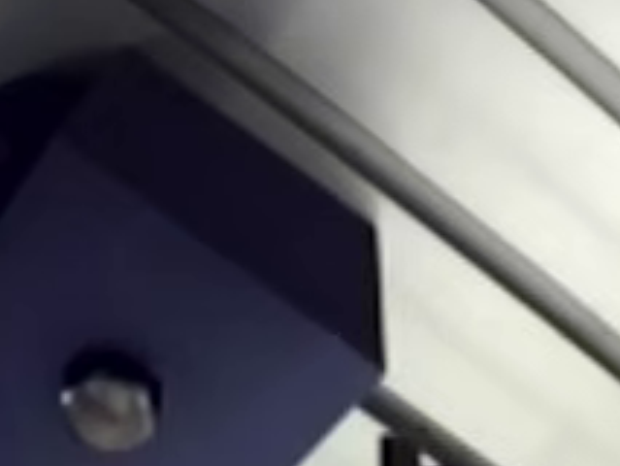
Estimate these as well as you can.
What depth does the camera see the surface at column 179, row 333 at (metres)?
0.204 metres
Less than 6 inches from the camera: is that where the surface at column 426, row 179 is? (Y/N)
N
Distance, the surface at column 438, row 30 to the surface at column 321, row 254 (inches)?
2.4 inches
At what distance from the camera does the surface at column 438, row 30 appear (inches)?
9.9 inches
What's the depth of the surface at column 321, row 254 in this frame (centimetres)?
23.1 centimetres
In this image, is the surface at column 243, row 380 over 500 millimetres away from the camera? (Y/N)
N
